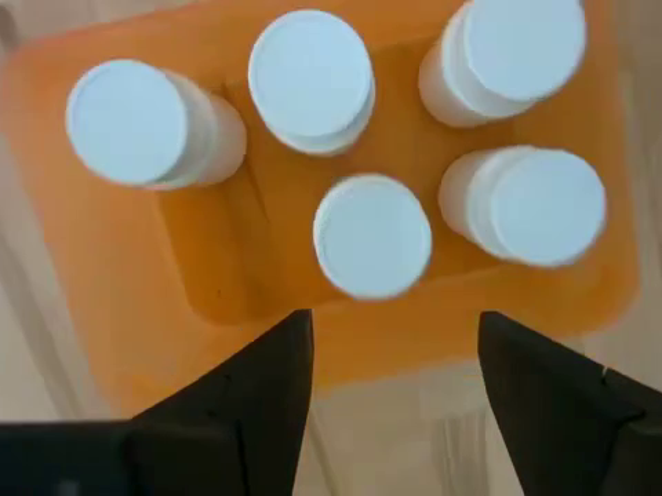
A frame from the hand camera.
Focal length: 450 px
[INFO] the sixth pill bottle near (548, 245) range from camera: No sixth pill bottle in this image
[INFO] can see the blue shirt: Nope
[INFO] deeper object, the orange basket near (119, 262) vs the point at (290, 33): The orange basket near (119, 262)
[INFO] true distance the point at (222, 321) to the point at (344, 427): 8.2 cm
